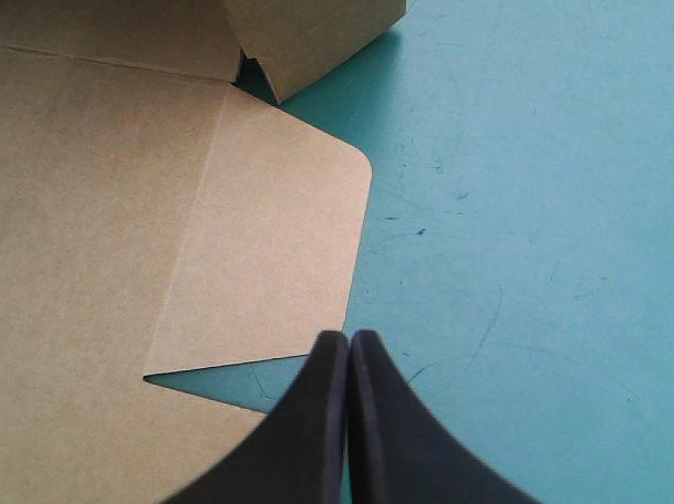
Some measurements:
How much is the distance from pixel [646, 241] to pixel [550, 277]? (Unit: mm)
~60 mm
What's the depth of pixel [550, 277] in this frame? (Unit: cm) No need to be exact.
~30 cm
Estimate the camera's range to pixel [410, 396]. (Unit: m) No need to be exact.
~0.09 m
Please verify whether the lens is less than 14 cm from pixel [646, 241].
no
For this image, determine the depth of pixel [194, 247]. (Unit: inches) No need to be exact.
~12 in
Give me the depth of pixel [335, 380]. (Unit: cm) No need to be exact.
~10 cm
